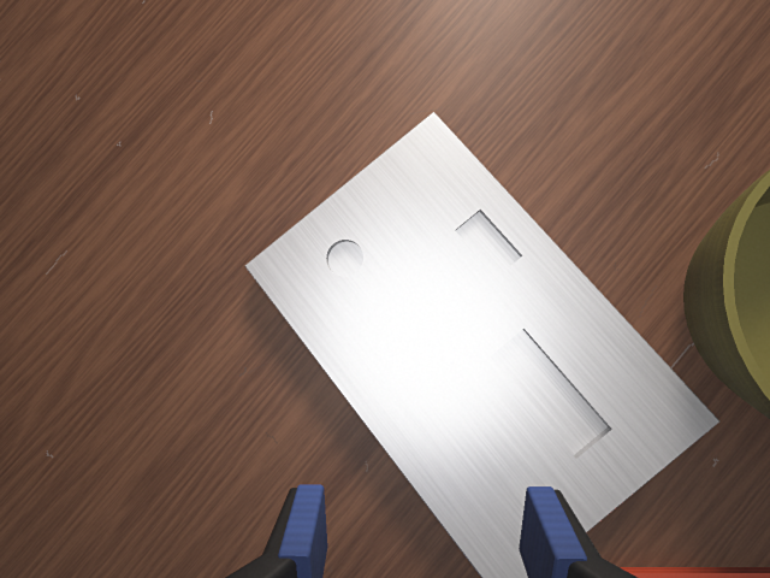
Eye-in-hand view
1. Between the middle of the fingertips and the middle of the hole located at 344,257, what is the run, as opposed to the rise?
Roughly 9 centimeters
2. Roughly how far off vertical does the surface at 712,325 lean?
Roughly 13°
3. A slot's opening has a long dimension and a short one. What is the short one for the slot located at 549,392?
Roughly 2 centimeters
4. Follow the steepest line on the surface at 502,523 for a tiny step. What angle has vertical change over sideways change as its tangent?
Roughly 0°
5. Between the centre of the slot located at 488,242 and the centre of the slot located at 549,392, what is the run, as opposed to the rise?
Roughly 6 centimeters
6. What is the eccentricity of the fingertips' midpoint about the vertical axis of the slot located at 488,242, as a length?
Roughly 10 centimeters
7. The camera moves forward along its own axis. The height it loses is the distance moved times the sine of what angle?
Roughly 81°
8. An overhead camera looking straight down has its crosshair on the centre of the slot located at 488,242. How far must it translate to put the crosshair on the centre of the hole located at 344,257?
Roughly 6 centimeters
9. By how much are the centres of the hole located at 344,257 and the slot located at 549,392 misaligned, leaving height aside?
Roughly 10 centimeters
